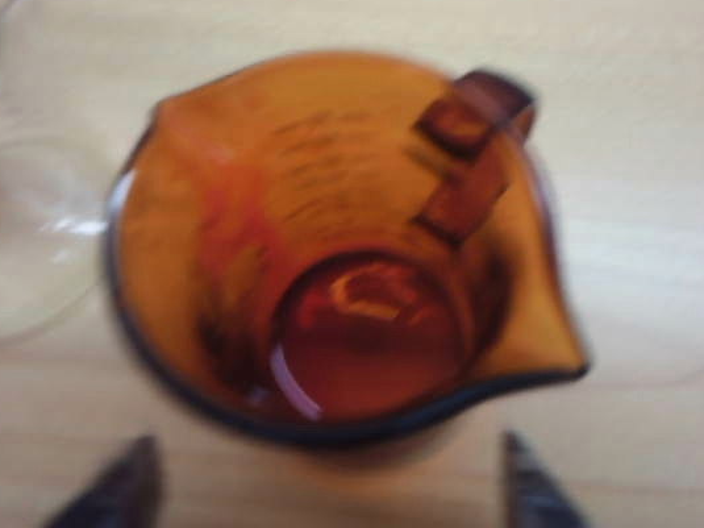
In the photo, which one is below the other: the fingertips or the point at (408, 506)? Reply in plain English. In the photo, the point at (408, 506) is below the fingertips.
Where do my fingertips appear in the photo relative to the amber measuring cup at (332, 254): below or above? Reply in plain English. The fingertips appear below the amber measuring cup at (332, 254) in the photo.
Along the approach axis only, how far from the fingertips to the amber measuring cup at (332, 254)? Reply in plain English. The gripper's remaining advance to be level with the amber measuring cup at (332, 254) is 50 millimetres.
